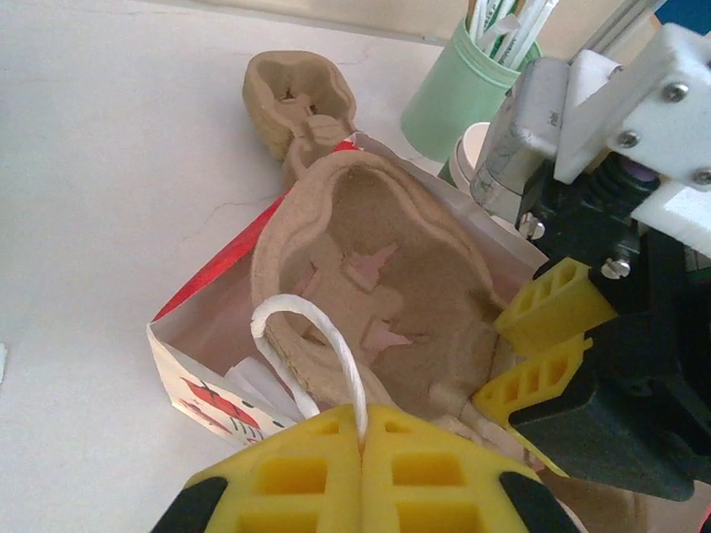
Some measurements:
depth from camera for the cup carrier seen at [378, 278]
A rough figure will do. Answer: 214 mm.
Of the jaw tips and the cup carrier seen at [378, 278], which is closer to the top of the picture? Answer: The cup carrier seen at [378, 278] is nearer the top of the picture than the jaw tips.
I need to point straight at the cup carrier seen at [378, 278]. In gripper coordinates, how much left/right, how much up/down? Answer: Move 8 mm to the right and 26 mm down.
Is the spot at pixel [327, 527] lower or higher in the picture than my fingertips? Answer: In the picture, the spot at pixel [327, 527] appears lower than the fingertips.
